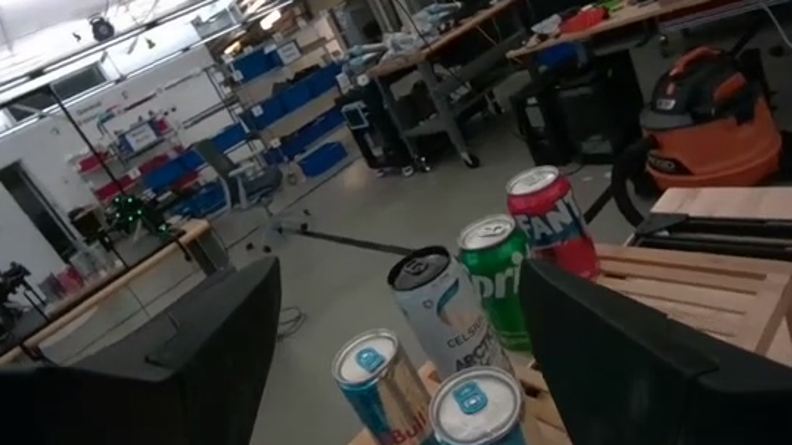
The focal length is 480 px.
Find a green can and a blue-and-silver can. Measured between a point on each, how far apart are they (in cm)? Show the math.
Green can: at (491, 242), depth ≈ 41.8 cm
Blue-and-silver can: at (475, 410), depth ≈ 25.0 cm
Gap in the image plane ≈ 9.0 cm
Depth gap = 41.8 - 25.0 = 16.8 cm
Total distance = √(gap in the image plane² + depth gap²) = √(9.0² + 16.8²) = 19.1 cm
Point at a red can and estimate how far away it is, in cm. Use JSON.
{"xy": [540, 198], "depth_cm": 46.6}
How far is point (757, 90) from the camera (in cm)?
193.8
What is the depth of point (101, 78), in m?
4.688
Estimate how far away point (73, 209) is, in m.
4.305
